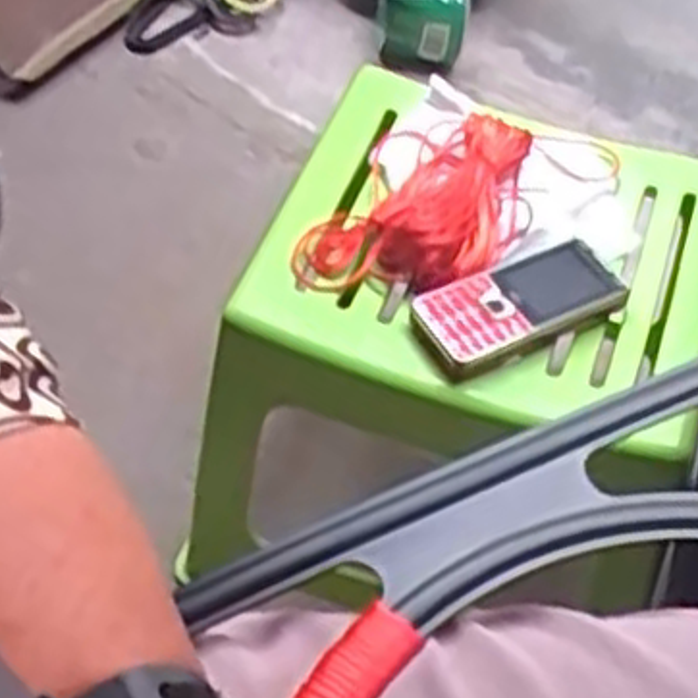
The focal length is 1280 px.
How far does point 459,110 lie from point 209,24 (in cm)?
65.4

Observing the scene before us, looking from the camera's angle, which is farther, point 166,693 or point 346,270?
point 346,270

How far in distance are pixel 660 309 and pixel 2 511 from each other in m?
0.706

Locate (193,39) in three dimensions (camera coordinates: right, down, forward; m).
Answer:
(-0.171, -0.342, 1.420)

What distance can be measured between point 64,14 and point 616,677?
1105 mm

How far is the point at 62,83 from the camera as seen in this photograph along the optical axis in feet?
4.352

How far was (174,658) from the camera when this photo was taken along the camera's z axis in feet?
1.029

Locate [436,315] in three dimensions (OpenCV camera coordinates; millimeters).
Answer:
(52, -20, 752)

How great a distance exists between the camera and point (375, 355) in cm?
74.0

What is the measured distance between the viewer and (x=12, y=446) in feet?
1.109

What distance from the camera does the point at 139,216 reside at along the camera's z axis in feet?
4.109

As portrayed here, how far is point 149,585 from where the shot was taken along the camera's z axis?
32.7 cm

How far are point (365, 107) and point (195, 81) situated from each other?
0.521 m

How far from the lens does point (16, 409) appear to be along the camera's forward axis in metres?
0.346

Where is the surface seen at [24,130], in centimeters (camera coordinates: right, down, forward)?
(-32.5, -22.0, 130.1)

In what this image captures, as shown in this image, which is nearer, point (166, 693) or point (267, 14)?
point (166, 693)

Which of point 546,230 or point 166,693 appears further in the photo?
point 546,230

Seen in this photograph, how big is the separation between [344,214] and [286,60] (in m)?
0.651

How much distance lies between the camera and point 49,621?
0.307 meters

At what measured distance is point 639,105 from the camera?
146.7cm

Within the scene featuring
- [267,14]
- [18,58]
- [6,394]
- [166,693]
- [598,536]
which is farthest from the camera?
[267,14]

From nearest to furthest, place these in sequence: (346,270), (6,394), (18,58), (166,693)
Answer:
(166,693) < (6,394) < (346,270) < (18,58)

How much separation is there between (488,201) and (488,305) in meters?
0.089
